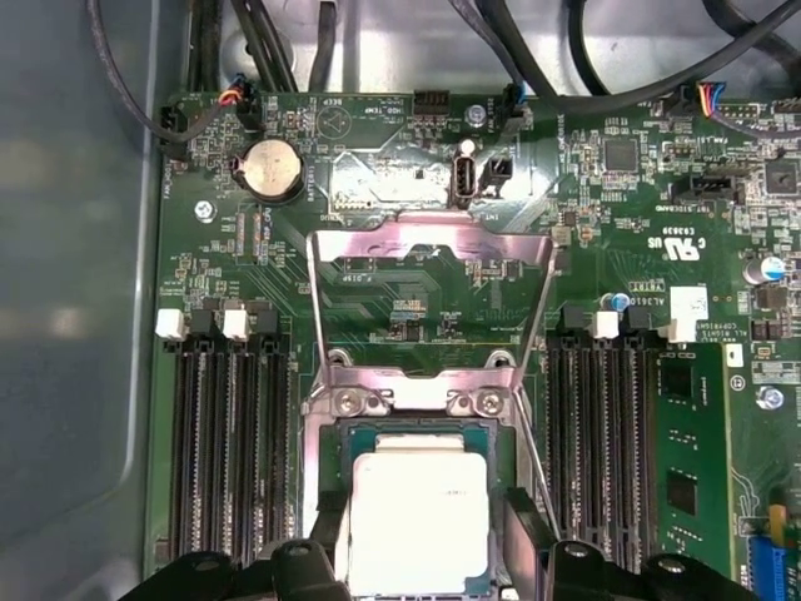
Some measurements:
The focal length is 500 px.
The cpu cover has a depth from the camera of 17.1 cm.
The real-world width of the coin battery is close to 2.2 cm.
The camera's distance to the coin battery comes out to 16.8 cm.
